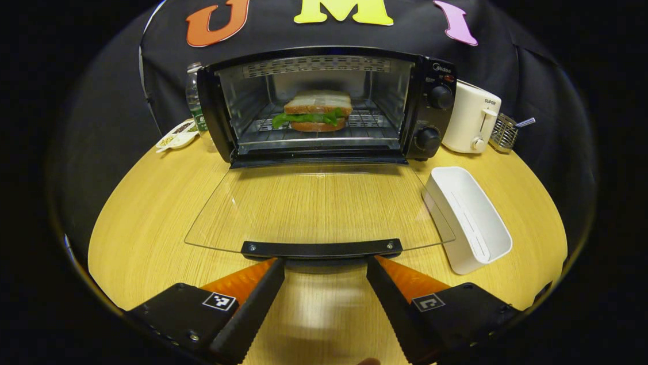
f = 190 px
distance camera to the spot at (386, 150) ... 10 inches
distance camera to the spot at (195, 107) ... 10 inches
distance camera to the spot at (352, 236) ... 7 inches
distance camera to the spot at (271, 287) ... 4 inches
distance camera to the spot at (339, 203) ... 9 inches
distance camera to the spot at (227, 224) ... 8 inches
